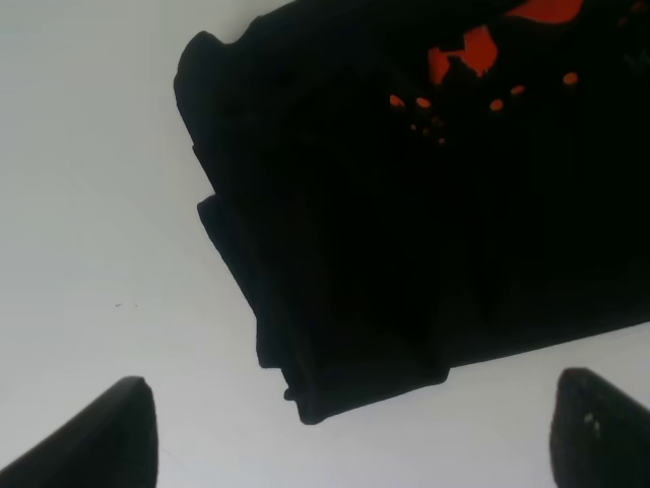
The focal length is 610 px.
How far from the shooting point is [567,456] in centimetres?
11.6

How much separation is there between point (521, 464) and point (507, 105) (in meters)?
0.155

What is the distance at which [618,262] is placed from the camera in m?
0.259

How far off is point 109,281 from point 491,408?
0.192 meters

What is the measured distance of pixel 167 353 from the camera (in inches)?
11.95

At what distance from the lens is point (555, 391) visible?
0.882 ft

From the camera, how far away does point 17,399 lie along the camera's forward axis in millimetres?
318

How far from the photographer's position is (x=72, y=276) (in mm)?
312

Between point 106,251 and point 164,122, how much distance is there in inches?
2.76

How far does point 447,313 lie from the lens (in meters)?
0.254

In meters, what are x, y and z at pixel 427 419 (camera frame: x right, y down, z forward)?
(0.043, 0.077, 0.279)

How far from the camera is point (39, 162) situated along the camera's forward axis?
0.315m

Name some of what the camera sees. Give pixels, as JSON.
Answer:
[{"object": "shirt", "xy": [427, 225]}]

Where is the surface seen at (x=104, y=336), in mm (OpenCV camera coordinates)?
(-113, 44, 309)

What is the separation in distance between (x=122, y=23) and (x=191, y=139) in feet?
0.225
